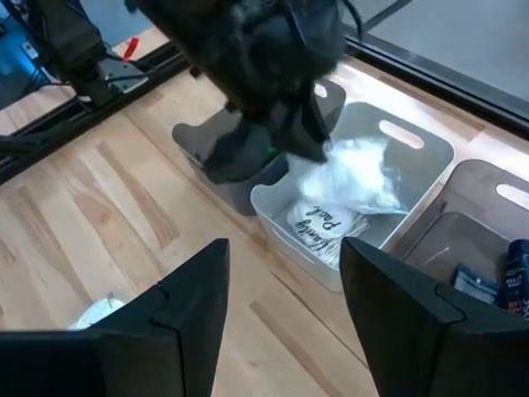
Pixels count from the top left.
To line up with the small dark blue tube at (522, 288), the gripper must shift right.
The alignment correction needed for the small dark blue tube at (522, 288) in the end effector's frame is 236 mm right and 140 mm down.
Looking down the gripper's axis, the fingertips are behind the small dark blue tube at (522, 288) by 187 mm.
